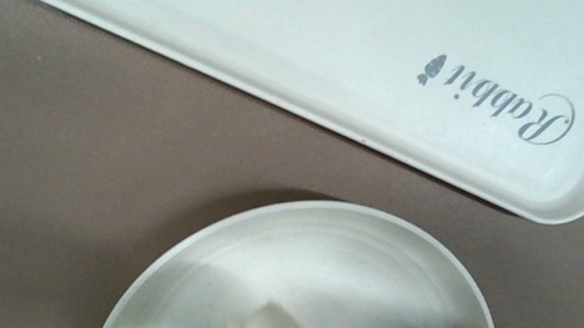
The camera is 0.222m above the table.
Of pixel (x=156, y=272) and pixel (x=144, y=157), pixel (x=144, y=157) is lower.
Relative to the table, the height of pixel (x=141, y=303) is 0.020m.
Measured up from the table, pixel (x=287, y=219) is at 0.016m.
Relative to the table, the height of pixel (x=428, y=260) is 0.019m.
